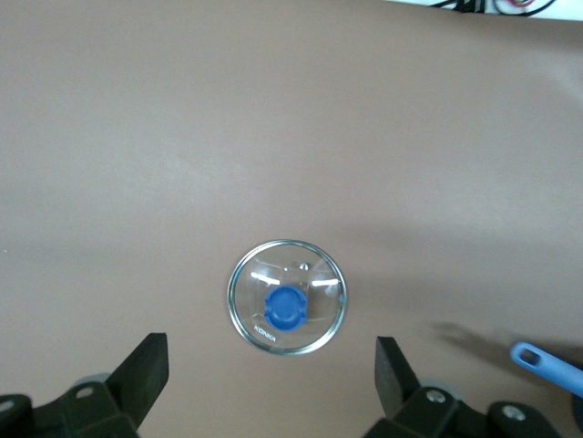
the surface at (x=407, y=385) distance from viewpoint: 11.5 cm.
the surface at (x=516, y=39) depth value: 50.1 cm.
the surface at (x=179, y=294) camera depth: 52.3 cm.
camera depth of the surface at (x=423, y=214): 51.6 cm.
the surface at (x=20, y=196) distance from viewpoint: 51.5 cm.
